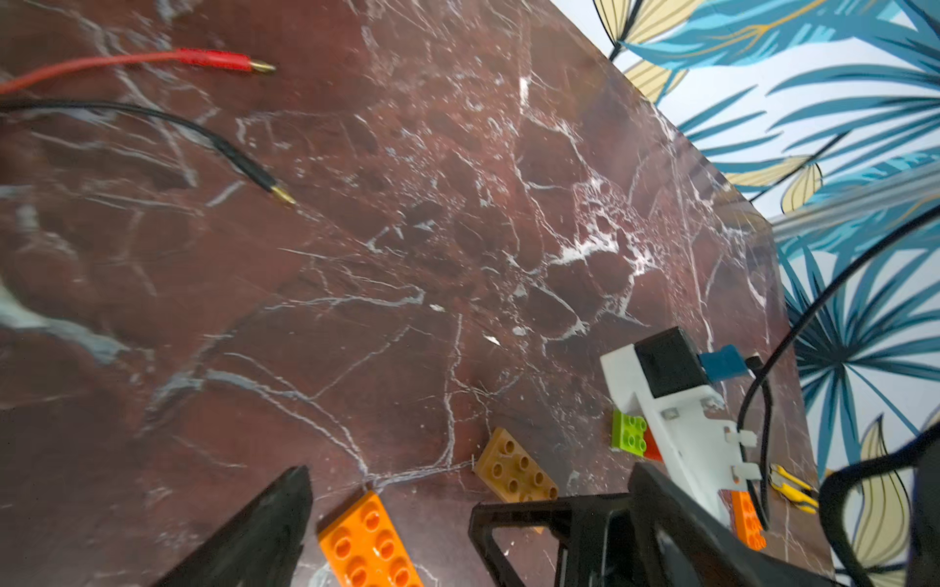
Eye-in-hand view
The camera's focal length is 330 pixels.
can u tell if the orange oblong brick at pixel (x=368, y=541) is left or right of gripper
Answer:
The answer is left.
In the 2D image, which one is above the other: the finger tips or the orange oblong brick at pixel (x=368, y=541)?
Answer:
The finger tips appear above the orange oblong brick at pixel (x=368, y=541) in the 2D image.
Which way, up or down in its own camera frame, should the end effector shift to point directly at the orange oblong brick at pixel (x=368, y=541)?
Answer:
Needs to go down.
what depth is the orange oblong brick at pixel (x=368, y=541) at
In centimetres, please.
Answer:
Around 16.8 cm.
